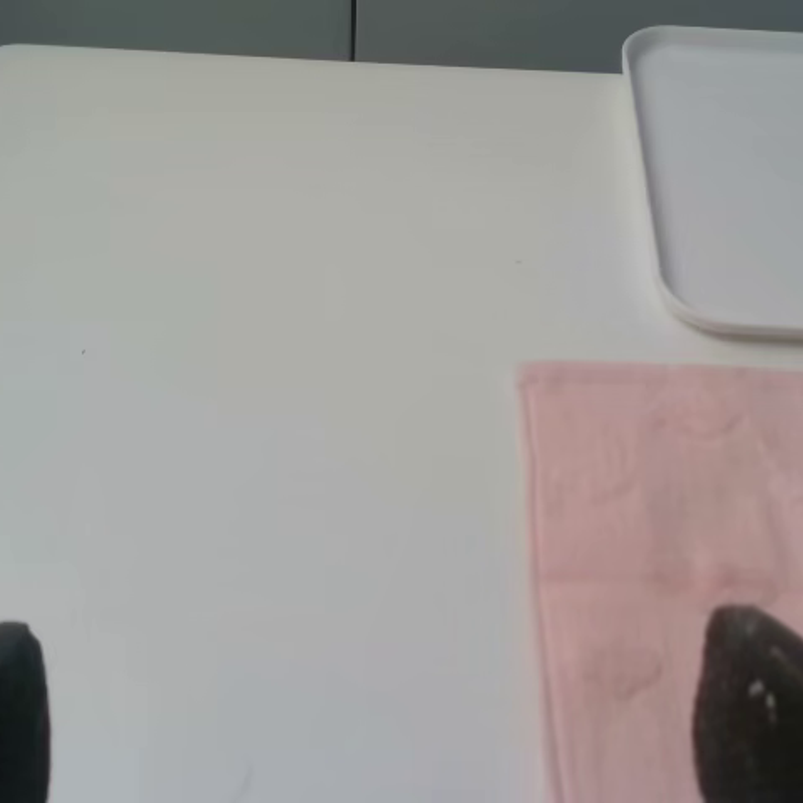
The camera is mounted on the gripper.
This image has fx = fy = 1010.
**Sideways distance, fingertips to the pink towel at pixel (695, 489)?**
Should be 13.8cm to the right.

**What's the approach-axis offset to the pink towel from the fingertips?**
Still 24.7cm.

